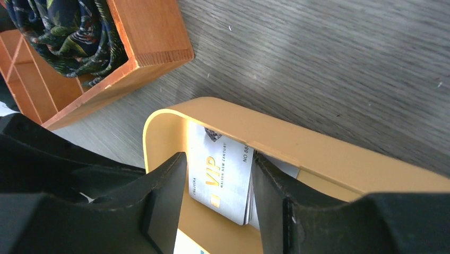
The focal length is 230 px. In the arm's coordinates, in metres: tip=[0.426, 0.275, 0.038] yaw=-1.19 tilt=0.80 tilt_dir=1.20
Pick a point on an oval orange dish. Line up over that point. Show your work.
Oval orange dish: at (276, 143)
Going straight down, the gripper lands at: (226, 152)
Error right in the image: about 0.043 m
Error up in the image: about 0.024 m
Image right, in the arm's axes = (cos(yaw), sin(yaw)) = (cos(-1.19), sin(-1.19)) = (0.372, -0.928)
Image up, in the arm's axes = (-sin(yaw), cos(yaw)) = (0.928, 0.372)
Move = error right * image right + error up * image up = 0.043 * (0.372, -0.928) + 0.024 * (0.928, 0.372) = (0.038, -0.031) m
Goal = tip + move = (0.426, 0.275) + (0.038, -0.031) = (0.464, 0.244) m
Length of the move = sqrt(0.038^2 + (-0.031)^2) = 0.049 m
Lined up before the move (within 0.02 m)? 0.049 >= 0.02, so no
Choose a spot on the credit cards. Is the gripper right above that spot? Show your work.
Credit cards: at (223, 185)
Going straight down, the gripper lands at: (226, 152)
Error right in the image: about -0.003 m
Error up in the image: about -0.028 m
Image right, in the arm's axes = (cos(yaw), sin(yaw)) = (cos(-1.19), sin(-1.19)) = (0.372, -0.928)
Image up, in the arm's axes = (-sin(yaw), cos(yaw)) = (0.928, 0.372)
Move = error right * image right + error up * image up = -0.003 * (0.372, -0.928) + (-0.028) * (0.928, 0.372) = (-0.027, -0.008) m
Goal = tip + move = (0.426, 0.275) + (-0.027, -0.008) = (0.399, 0.267) m
Length of the move = sqrt((-0.027)^2 + (-0.008)^2) = 0.028 m
Lined up (within 0.02 m)? 0.028 >= 0.02, so no
